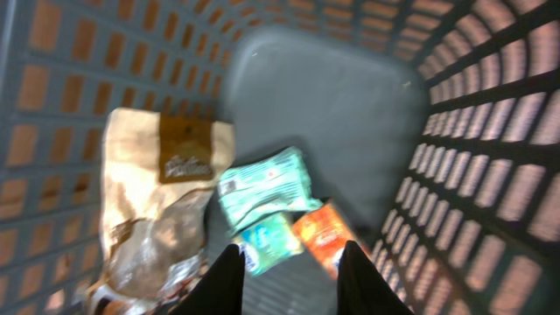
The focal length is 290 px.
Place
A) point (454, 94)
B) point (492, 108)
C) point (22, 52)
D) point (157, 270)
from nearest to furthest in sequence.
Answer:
1. point (22, 52)
2. point (492, 108)
3. point (454, 94)
4. point (157, 270)

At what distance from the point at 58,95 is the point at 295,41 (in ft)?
0.785

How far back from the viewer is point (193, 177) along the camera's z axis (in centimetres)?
28.7

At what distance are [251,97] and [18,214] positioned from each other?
0.792 feet

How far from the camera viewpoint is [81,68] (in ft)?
0.604

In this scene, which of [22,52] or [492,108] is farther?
[492,108]

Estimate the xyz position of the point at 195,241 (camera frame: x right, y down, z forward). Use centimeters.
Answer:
(-10.0, 9.8, 33.2)

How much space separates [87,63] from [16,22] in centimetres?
4.1

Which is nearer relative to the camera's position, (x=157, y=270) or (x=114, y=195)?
(x=114, y=195)

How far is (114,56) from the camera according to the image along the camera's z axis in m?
0.201

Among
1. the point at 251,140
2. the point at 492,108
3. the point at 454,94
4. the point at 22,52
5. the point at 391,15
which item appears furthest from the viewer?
the point at 251,140

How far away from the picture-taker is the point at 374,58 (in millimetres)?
303

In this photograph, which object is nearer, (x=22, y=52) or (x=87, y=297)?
(x=22, y=52)

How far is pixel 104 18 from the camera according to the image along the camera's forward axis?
18.5 centimetres

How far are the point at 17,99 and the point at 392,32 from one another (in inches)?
10.59

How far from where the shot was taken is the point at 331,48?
12.51 inches

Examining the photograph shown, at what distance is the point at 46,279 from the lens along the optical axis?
0.220 m

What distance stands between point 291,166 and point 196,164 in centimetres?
9.9

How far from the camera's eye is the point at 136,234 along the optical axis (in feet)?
0.888

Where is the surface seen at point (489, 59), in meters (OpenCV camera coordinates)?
(0.137, -0.065, 0.185)

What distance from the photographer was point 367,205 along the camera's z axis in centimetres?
32.2

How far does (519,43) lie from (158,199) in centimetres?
29.4

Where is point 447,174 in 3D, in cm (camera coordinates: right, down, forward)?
(12.5, 1.2, 21.1)
